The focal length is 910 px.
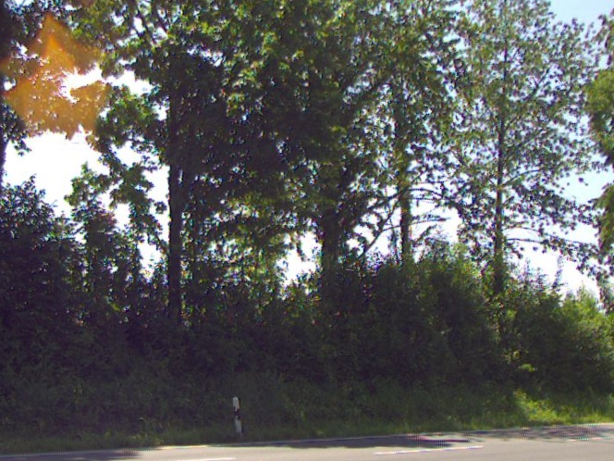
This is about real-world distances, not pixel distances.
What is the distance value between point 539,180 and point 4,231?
24.6 meters

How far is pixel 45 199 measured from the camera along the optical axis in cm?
2174

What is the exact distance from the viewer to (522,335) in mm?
35797

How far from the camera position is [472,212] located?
32.0 metres

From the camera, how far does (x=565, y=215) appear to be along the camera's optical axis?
37.8 metres

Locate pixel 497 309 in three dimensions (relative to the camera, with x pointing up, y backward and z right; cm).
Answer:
(-292, -3591, 688)

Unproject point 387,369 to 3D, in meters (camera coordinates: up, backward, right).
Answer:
(-4.24, -29.61, 2.48)

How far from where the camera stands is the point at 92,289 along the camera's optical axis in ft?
77.2

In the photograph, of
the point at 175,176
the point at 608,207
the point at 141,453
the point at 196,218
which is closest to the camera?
the point at 141,453

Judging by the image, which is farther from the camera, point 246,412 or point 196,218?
point 196,218

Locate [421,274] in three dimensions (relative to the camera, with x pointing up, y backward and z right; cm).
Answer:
(-152, -3321, 383)

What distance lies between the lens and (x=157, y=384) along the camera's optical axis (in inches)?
872

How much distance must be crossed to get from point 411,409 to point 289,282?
527cm

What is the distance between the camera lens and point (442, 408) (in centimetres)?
2857

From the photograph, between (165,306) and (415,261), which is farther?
(415,261)

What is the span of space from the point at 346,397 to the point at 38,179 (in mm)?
10643

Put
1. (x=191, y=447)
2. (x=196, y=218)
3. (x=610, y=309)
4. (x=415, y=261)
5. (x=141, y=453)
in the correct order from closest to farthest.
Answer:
(x=141, y=453) < (x=191, y=447) < (x=196, y=218) < (x=415, y=261) < (x=610, y=309)

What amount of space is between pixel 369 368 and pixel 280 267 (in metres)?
4.05

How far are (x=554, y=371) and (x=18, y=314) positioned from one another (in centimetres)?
2291

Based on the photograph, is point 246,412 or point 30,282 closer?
point 30,282

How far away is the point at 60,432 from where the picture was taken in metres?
16.6

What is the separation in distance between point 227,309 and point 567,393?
15.4 meters

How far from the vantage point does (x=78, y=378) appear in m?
20.8
